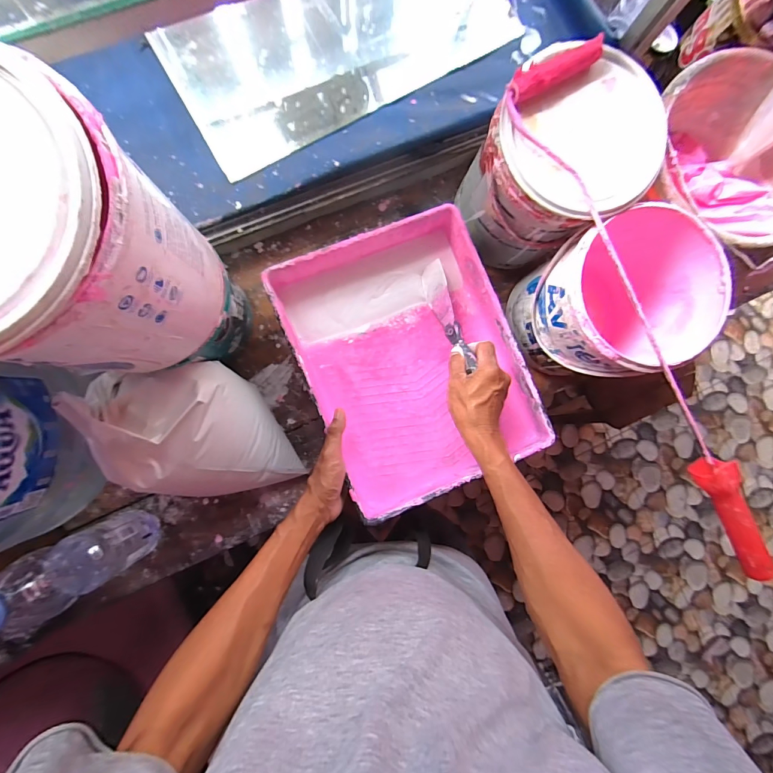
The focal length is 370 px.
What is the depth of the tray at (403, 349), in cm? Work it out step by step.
Edges: (356, 235), (462, 485)
Actual span ≈ 37.5 cm
Apparent span = √((462 − 356)² + (485 − 235)²) = 272 px
Depth = focal length × actual span / apparent span = 370 × 37.5 / 272 = 51.0 cm
